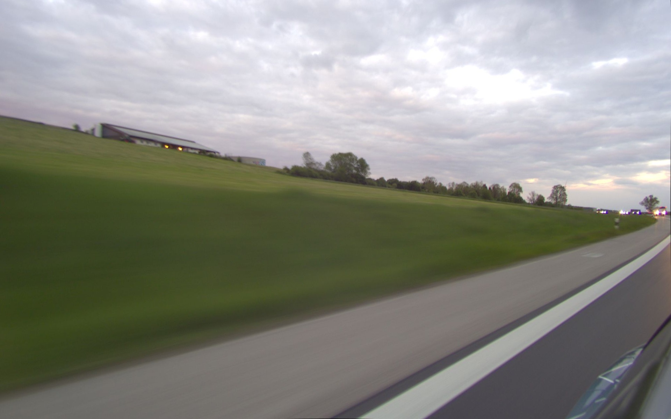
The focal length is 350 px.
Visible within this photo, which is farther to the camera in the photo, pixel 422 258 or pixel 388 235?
pixel 388 235

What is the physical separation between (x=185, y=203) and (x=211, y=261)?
10.6 feet

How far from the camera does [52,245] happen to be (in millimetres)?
6294

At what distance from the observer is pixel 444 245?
30.7 feet

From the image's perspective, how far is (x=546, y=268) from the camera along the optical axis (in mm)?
8477

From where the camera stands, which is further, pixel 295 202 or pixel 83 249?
pixel 295 202

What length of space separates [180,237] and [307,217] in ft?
13.6

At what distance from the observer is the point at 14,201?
692cm

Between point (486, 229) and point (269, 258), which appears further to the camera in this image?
point (486, 229)

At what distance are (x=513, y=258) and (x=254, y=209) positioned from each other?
761 cm

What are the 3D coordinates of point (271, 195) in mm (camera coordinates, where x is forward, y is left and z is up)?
(12296, 2105, 351)

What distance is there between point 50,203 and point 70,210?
413 mm

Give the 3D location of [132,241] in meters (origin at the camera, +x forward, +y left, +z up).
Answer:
(6.78, 3.87, -0.67)

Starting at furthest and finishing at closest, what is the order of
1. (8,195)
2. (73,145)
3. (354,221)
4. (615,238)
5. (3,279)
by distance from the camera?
(73,145) → (615,238) → (354,221) → (8,195) → (3,279)

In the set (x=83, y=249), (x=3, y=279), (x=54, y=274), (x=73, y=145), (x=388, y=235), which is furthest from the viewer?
(x=73, y=145)

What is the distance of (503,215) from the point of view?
2006 cm

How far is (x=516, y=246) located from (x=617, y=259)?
265 centimetres

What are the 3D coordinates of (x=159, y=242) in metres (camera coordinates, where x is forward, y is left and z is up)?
(7.00, 3.47, -0.71)

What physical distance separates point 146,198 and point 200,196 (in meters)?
1.58

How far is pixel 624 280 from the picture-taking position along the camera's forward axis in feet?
23.7

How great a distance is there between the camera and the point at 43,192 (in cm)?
785

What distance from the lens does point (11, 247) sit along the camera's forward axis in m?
5.78

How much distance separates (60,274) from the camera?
546 cm
